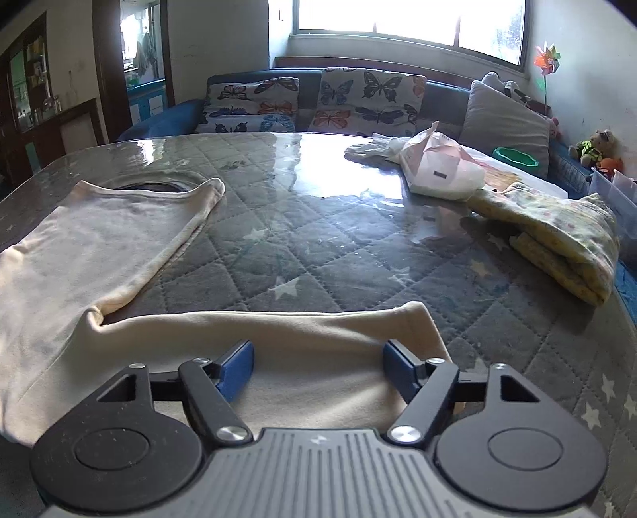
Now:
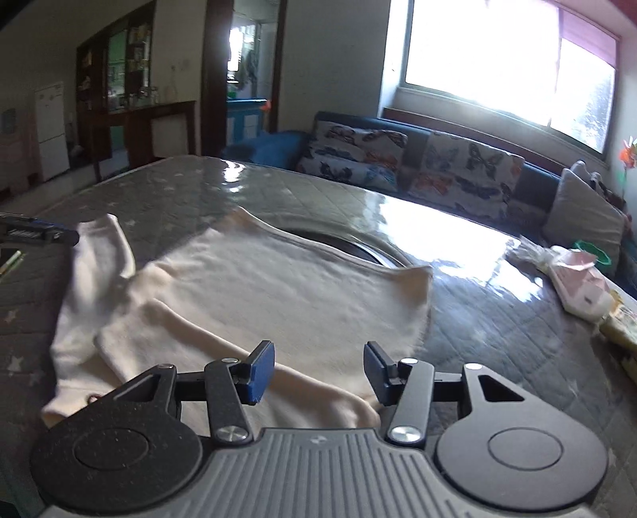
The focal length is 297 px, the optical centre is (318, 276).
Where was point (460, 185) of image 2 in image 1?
[361, 114]
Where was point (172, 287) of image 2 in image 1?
[23, 261]
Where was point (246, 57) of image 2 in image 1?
[142, 42]
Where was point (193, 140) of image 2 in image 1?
[101, 135]
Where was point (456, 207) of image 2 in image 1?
[356, 135]
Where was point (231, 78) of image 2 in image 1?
[131, 66]
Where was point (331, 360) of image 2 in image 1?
[102, 282]
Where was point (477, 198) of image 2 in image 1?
[380, 123]
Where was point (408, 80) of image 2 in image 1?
[302, 26]
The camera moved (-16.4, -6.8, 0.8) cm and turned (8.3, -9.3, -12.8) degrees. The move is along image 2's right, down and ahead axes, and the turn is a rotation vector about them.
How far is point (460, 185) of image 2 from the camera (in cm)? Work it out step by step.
Same point in image 1: (361, 114)
Lens distortion: too large to triangulate
Depth by eye ≈ 148.8 cm
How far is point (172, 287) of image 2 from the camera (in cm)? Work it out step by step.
Same point in image 1: (23, 261)
Lens distortion: too large to triangulate
Depth by eye ≈ 27.8 cm
